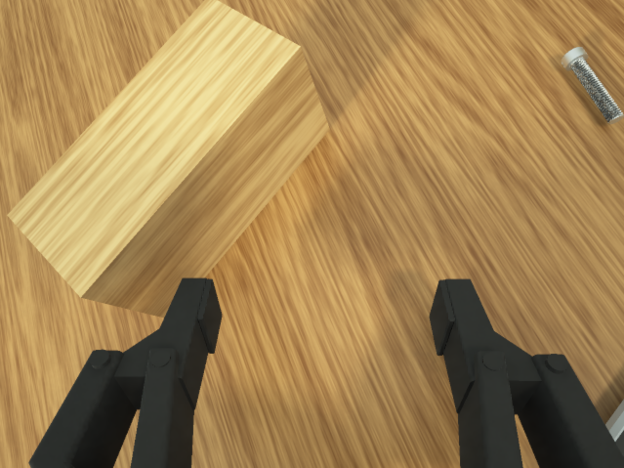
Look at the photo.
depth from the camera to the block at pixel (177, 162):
13.0 cm
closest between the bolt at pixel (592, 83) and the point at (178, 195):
the point at (178, 195)
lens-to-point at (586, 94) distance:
15.7 cm
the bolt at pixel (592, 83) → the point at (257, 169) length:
11.9 cm
